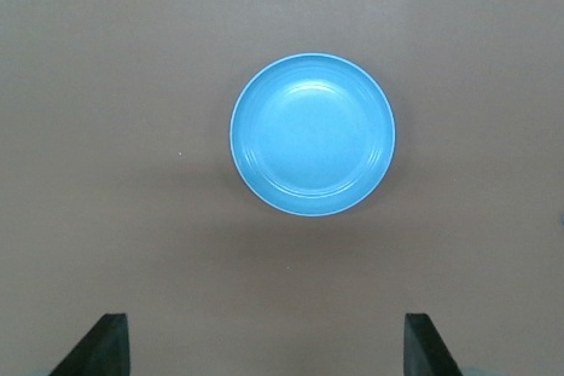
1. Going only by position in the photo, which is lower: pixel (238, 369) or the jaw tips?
Pixel (238, 369).
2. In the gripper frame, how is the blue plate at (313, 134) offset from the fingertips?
Right 1.2 inches, up 1.6 inches, forward 16.4 inches.
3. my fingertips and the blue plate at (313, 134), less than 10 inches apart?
No.
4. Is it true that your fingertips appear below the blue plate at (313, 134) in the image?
Yes.
